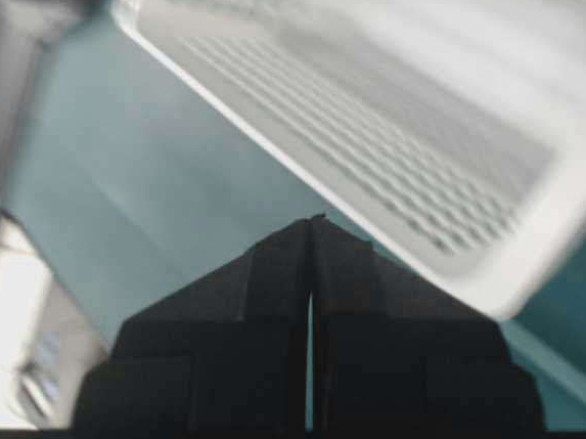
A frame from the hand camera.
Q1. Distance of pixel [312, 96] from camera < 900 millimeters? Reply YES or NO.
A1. YES.

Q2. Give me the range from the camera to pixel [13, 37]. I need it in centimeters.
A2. 65.7 centimeters.

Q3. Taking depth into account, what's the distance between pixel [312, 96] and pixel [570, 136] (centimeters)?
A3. 13.8 centimeters.

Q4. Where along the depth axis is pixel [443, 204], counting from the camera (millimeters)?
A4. 334 millimeters.

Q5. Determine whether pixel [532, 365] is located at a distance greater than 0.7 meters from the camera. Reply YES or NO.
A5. NO.

